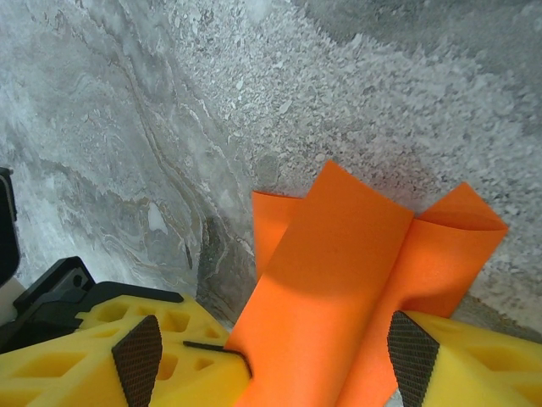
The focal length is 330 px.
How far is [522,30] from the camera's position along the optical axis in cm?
6.3

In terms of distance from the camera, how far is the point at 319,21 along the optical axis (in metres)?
0.091

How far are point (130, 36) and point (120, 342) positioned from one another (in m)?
0.151

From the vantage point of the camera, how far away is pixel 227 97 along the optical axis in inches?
4.90

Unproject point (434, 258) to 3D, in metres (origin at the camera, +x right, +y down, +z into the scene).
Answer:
(0.039, 0.013, 0.080)

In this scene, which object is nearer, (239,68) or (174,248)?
(239,68)

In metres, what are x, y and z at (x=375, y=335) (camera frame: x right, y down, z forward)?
(0.030, 0.038, 0.096)

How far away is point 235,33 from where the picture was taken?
11.5 centimetres

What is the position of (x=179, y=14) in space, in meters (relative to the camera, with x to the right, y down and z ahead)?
(-0.038, -0.077, 0.133)

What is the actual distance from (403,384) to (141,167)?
16.4 cm

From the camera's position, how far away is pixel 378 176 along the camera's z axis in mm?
89

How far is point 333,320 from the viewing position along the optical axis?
9.4 cm

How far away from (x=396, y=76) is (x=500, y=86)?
0.022 meters

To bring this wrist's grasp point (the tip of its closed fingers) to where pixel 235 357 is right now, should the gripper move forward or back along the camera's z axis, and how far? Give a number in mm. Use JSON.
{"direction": "forward", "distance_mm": 25}

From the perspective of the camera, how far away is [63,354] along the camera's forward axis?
70 mm

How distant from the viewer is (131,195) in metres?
0.205

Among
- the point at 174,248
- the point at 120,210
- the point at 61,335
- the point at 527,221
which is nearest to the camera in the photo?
the point at 527,221

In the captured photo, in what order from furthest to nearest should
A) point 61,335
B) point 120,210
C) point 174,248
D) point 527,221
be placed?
point 120,210 > point 174,248 > point 61,335 > point 527,221

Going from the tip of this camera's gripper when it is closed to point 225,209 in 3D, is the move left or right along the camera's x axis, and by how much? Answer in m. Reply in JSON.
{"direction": "left", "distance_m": 0.021}

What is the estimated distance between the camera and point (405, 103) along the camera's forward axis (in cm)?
8.0

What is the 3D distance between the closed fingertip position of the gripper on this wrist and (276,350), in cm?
2.0

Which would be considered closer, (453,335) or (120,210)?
(453,335)

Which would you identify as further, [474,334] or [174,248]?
[174,248]

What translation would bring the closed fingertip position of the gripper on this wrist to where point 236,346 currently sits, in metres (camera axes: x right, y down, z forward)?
(-0.014, 0.016, 0.026)

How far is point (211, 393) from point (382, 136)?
0.099 metres

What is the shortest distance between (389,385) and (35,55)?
1.166 feet
